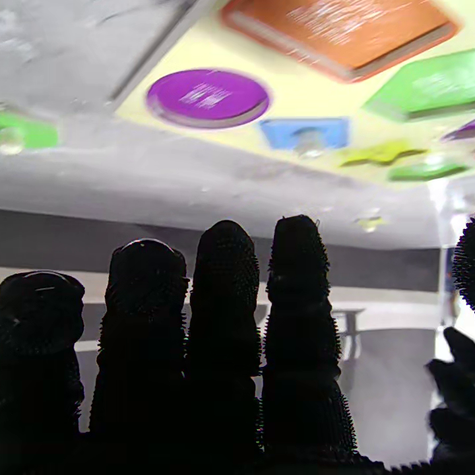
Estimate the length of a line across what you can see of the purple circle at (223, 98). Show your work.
Real size ≈ 4.7 cm
Endpoints: (147, 98), (269, 98)
Apparent size = 269 − 147 = 122 px
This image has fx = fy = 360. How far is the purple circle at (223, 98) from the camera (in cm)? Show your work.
Distance from the camera = focal length × real size ÷ apparent size = 360 × 4.7 ÷ 122 = 13.9 cm
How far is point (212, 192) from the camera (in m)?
0.316
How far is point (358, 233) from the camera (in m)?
0.599
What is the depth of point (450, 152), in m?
0.200
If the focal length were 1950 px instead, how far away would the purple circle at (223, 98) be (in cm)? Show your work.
Distance from the camera = focal length × real size ÷ apparent size = 1950 × 4.7 ÷ 122 = 75.1 cm
